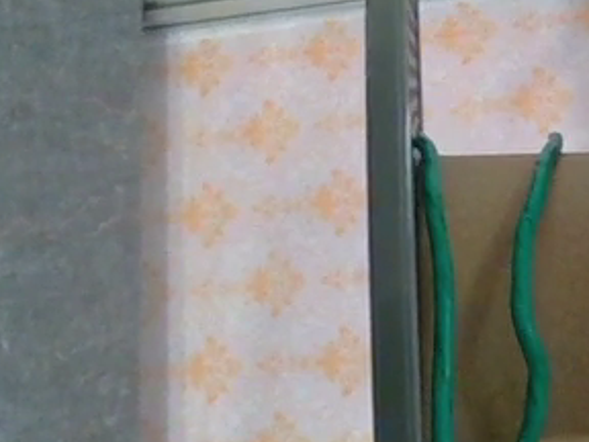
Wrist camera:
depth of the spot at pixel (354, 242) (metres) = 0.715
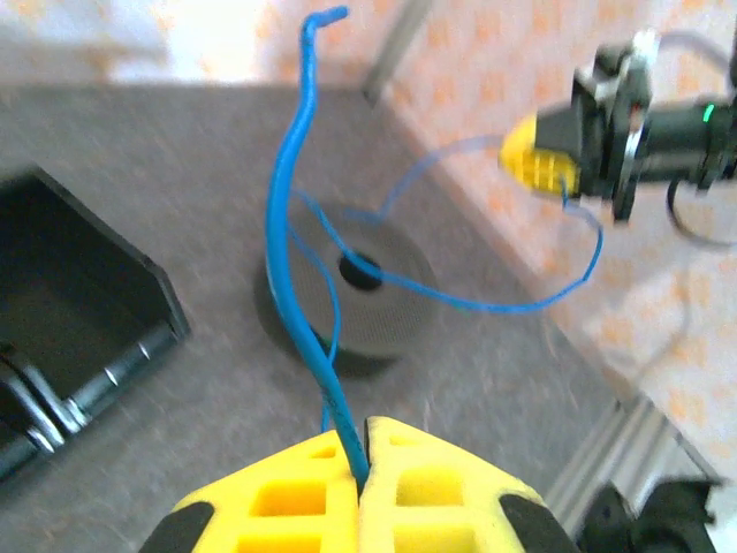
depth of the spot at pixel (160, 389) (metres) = 0.388
